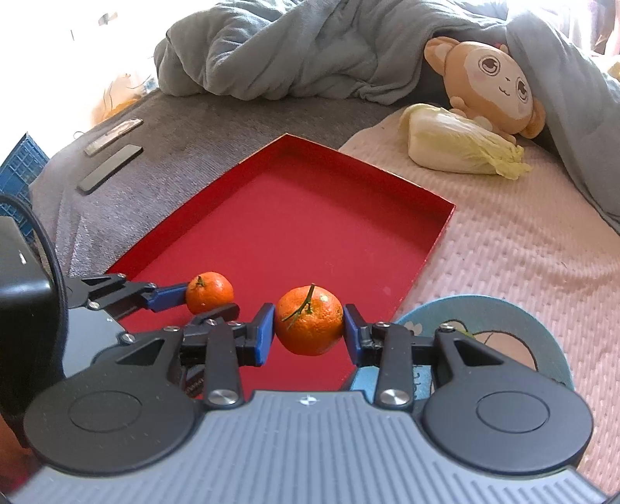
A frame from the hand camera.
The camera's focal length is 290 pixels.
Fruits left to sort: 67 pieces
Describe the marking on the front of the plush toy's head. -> It has a simple cartoon face with big, dark round eyes.
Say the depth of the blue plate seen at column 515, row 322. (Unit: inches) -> Approximately 7.9in.
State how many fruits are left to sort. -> 67 pieces
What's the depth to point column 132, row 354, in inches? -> Approximately 2.8in.
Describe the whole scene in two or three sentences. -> A gripper holds an orange citrus fruit above a shallow red box, and a second gripper at the left holds another one. A round blue item lies at the lower right on pale pink fabric, with a leafy pale vegetable and a plush toy with a cartoon face further back. A rumpled grey blanket lies across the back.
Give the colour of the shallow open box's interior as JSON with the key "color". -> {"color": "red"}
